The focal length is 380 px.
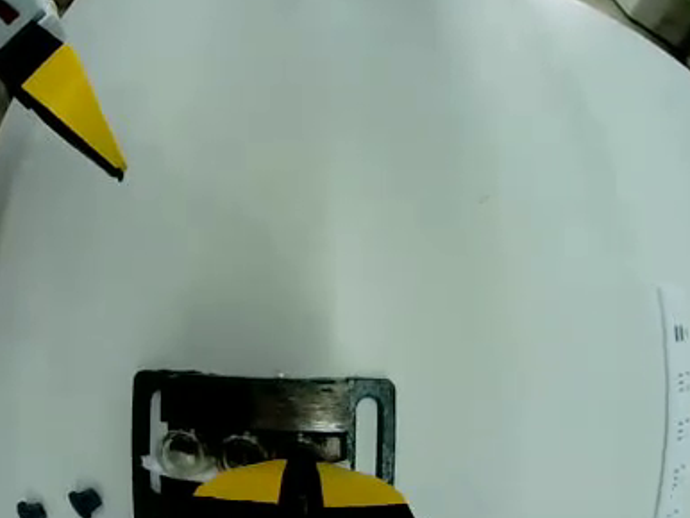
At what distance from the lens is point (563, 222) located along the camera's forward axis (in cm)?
25.1

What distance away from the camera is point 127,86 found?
241mm

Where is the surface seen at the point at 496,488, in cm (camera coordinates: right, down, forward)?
(9.6, 13.3, 18.5)

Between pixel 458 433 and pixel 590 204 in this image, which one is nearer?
pixel 458 433

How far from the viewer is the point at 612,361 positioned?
0.222 metres

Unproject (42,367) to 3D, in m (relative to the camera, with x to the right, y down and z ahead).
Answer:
(-0.180, 0.064, 0.168)

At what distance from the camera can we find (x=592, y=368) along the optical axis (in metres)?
0.218

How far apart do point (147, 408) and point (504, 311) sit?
0.214 metres

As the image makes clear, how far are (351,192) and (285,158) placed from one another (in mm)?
47

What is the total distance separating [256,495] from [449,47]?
13.82 inches

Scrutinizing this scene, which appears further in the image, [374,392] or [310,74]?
[310,74]

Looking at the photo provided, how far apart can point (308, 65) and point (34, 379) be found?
292 mm

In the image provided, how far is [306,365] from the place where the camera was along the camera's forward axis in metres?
0.194

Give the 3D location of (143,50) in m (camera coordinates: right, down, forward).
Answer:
(-0.163, -0.183, 0.256)

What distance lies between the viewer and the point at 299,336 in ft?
0.652

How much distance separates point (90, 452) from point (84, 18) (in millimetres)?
407

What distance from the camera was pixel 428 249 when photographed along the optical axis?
0.742 feet

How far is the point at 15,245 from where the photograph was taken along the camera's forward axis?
188mm

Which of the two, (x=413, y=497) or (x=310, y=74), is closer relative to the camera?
(x=413, y=497)

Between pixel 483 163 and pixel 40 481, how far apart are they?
36.3 cm

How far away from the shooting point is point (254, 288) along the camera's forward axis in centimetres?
20.4
